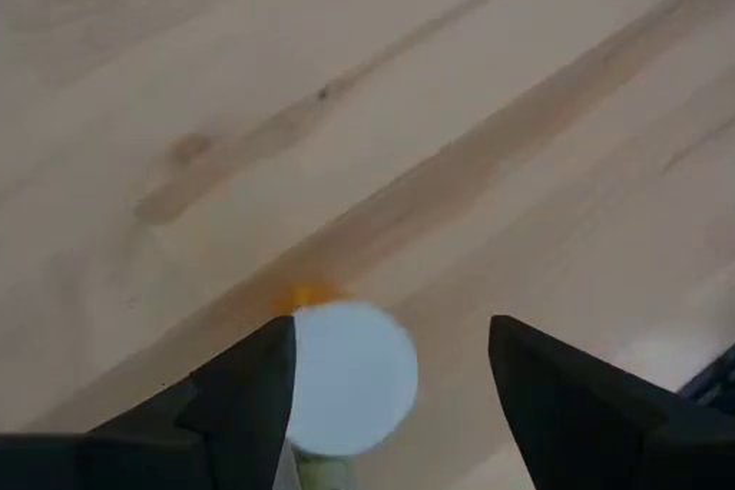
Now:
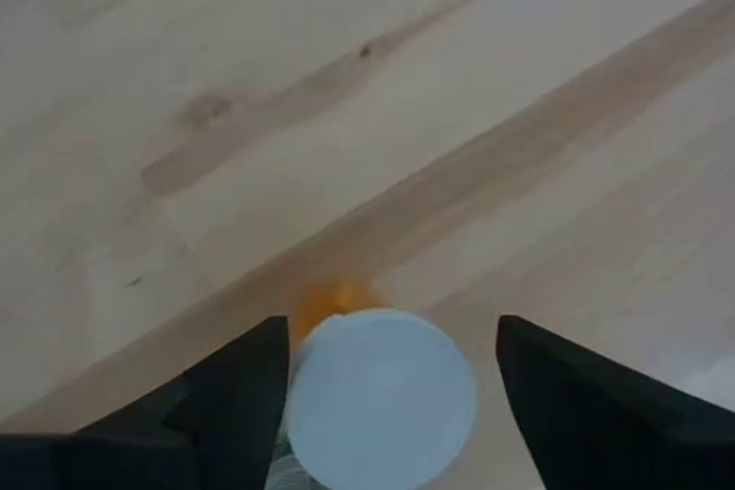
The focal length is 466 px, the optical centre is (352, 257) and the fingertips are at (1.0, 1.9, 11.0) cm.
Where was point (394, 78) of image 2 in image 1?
[350, 114]
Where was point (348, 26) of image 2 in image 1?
[308, 73]
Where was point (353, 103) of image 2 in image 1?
[316, 138]
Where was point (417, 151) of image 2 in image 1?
[375, 174]
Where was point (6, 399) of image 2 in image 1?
[18, 411]
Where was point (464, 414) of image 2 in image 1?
[409, 386]
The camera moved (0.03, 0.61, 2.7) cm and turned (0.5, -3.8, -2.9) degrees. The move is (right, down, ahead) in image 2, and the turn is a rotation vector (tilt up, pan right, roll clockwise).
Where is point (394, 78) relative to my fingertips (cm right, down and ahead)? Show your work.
Match in image 1: (350, 114)
Lens distortion: small
Without the rotation = (350, 114) rotated by (-0.5, 3.8, 2.9) degrees = (388, 119)
Shift in y = 119 - 78 = 41 px
Pixels from centre = 119 - 257 = -138 px
Depth = (focal length * move down - pixels from centre * move ahead) / shift = (466 * 0.61 - (-138) * 2.7) / 41 = (284.26 - (-372.6)) / 41 = 656.86 / 41 = 16.0 cm
Right of the camera = (x - centre x) * depth / focal length = (394 - 352) * 16.0 / 466 = 1.4 cm
Down from the camera = (y - centre y) * depth / focal length = (78 - 257) * 16.0 / 466 = -6.1 cm
Offset = (right, down, depth) - fingertips = (1.4, -6.1, 16.0) - (1.0, 1.9, 11.0) = (0.4, -8.0, 5.0) cm
Is that point where the fingertips would close? no
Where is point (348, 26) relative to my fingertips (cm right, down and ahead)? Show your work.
Match in image 1: (308, 73)
Lens distortion: small
Without the rotation = (308, 73) rotated by (-0.5, 3.8, 2.9) degrees = (348, 77)
Shift in y = 77 - 26 = 51 px
Pixels from centre = 77 - 257 = -180 px
Depth = (focal length * move down - pixels from centre * move ahead) / shift = (466 * 0.61 - (-180) * 2.7) / 51 = (284.26 - (-486)) / 51 = 770.26 / 51 = 15.1 cm
Right of the camera = (x - centre x) * depth / focal length = (348 - 352) * 15.1 / 466 = -0.1 cm
Down from the camera = (y - centre y) * depth / focal length = (26 - 257) * 15.1 / 466 = -7.5 cm
Offset = (right, down, depth) - fingertips = (-0.1, -7.5, 15.1) - (1.0, 1.9, 11.0) = (-1.1, -9.4, 4.1) cm
Is that point where the fingertips would close? no
